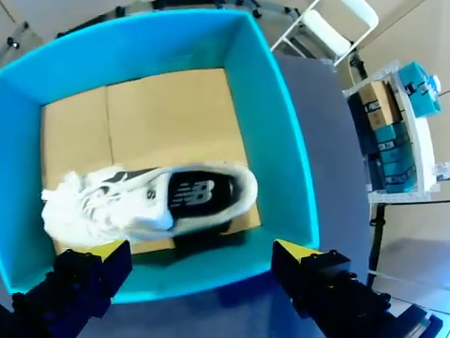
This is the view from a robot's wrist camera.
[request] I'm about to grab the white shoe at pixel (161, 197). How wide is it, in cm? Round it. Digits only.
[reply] 7
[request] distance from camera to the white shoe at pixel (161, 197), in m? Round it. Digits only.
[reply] 0.17
